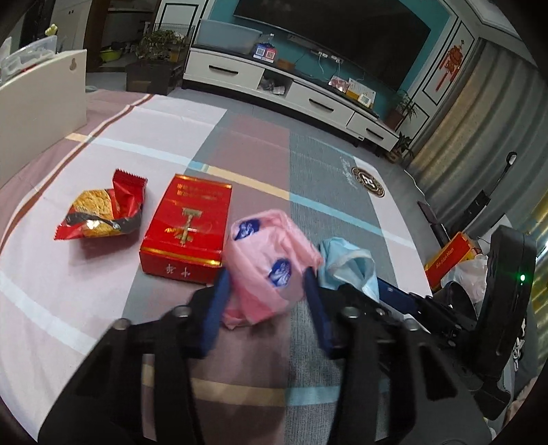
Q: Check: the opened red snack packet nearer than 7 centimeters to camera? Answer in JSON.
A: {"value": false}
Q: Point to the crumpled pink wrapper, then give the depth in centimeters. Answer in JSON.
A: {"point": [265, 263], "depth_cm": 10.7}
Q: More than 20 centimeters between the camera and the checked tablecloth at (102, 274)? Answer in JSON.
A: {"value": false}
